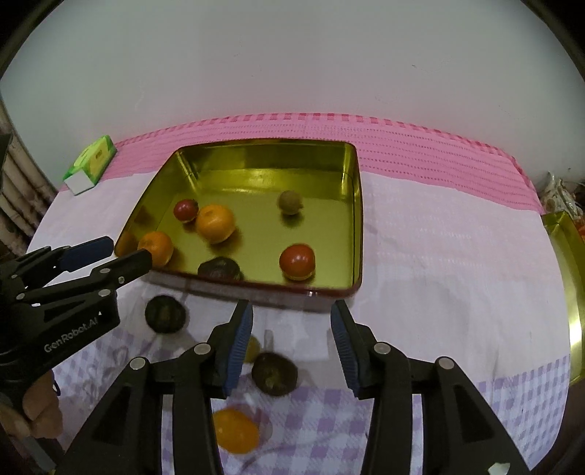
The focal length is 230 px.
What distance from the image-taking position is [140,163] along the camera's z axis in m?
0.350

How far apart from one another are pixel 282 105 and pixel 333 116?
0.310ft

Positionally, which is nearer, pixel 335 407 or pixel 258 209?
pixel 335 407

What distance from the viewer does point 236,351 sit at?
80 millimetres

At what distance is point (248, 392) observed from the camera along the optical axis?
6.06 inches

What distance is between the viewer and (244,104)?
1.176ft

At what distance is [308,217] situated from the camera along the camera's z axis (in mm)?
240

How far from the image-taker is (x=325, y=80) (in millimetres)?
300

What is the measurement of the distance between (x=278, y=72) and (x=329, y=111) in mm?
117

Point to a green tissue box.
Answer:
[91,164]

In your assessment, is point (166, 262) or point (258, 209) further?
point (258, 209)

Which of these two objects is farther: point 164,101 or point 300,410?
point 164,101

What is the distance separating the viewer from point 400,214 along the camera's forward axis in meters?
0.231

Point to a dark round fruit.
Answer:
[165,313]

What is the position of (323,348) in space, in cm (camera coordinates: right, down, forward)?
(2.7, 8.2, 17.0)

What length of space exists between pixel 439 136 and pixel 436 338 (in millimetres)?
345

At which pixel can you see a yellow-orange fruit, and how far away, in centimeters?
[236,431], 11.4 centimeters

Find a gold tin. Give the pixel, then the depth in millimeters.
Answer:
(256, 160), 273 millimeters

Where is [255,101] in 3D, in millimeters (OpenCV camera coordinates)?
(-65, -273, 351)

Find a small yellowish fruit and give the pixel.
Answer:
[252,349]

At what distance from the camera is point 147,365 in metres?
0.062

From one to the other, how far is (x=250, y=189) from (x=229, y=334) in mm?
216
